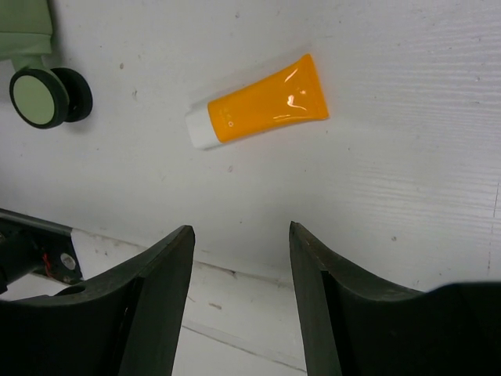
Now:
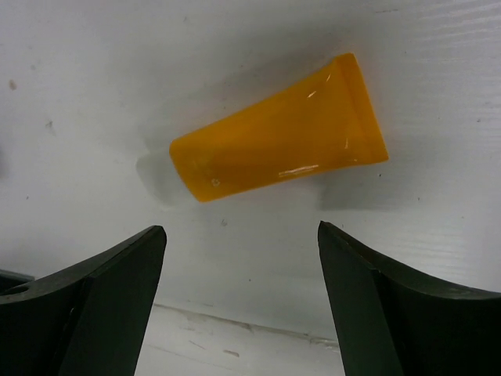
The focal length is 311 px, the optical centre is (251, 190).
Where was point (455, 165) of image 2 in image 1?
[366, 125]
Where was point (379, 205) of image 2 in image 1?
[326, 153]
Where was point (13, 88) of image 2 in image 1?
[121, 68]
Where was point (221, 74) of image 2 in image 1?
[244, 65]
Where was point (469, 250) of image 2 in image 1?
[381, 189]
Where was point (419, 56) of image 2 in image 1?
[344, 60]
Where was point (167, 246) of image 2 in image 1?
[187, 191]
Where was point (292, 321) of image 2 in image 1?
[267, 265]
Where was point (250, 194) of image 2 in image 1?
[250, 145]
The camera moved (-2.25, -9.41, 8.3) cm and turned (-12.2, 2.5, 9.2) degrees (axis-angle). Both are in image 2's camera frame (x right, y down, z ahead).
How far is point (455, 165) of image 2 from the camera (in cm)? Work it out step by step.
Match in image 1: (366, 125)
Lens distortion: small
With the camera's turn undone = (366, 125) rotated by (12.2, -2.5, -9.2) degrees = (341, 35)
Shift in y = 35 - 165 = -130 px
Pixels from centre = 35 - 190 = -155 px
Depth = (focal length × move down - pixels from centre × move ahead) / shift = (311 × (-9.41) - (-155) × 8.3) / (-130) = (-2926.51 - (-1286.5)) / (-130) = -1640.01 / (-130) = 12.6 cm
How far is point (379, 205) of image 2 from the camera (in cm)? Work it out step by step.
Match in image 1: (326, 153)
Lens distortion: small
With the camera's turn undone = (326, 153) rotated by (12.2, -2.5, -9.2) degrees = (303, 73)
Shift in y = 73 - 205 = -132 px
Pixels from centre = 73 - 190 = -117 px
Depth = (focal length × move down - pixels from centre × move ahead) / shift = (311 × (-9.41) - (-117) × 8.3) / (-132) = (-2926.51 - (-971.1)) / (-132) = -1955.41 / (-132) = 14.8 cm
